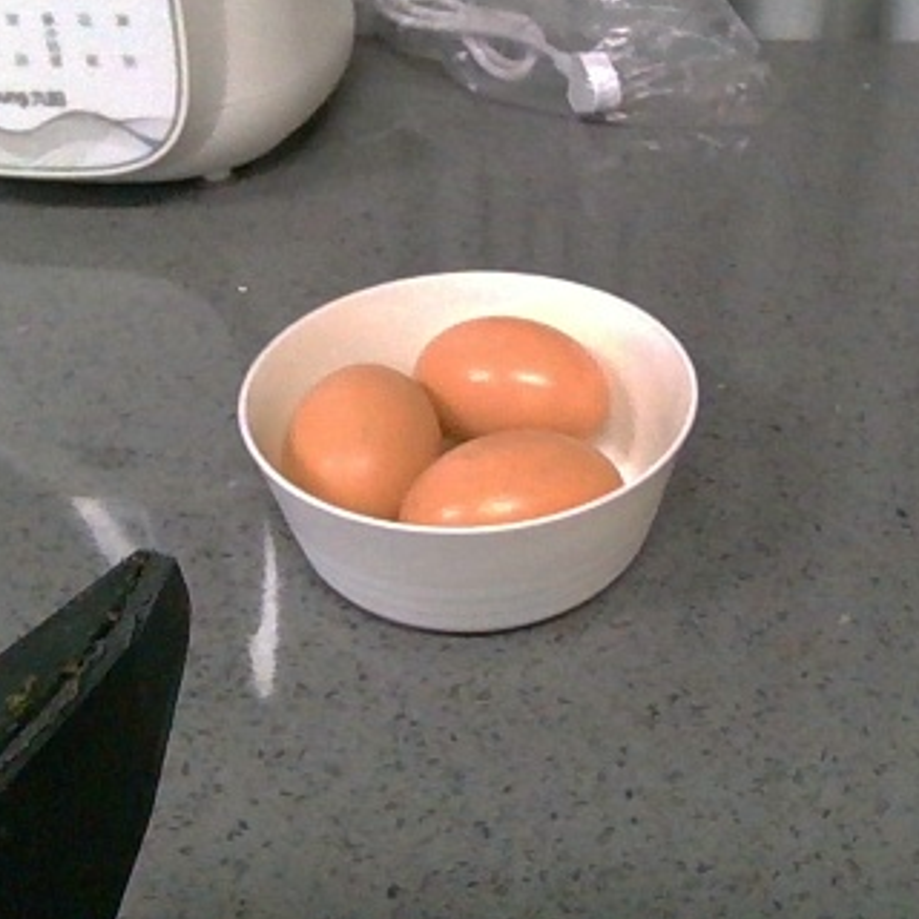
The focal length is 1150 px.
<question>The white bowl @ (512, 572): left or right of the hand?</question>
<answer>left</answer>
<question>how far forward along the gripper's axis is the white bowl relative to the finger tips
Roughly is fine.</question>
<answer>5 in</answer>
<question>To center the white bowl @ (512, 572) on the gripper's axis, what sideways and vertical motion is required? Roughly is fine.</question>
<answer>1 in to the left, 4 in down</answer>
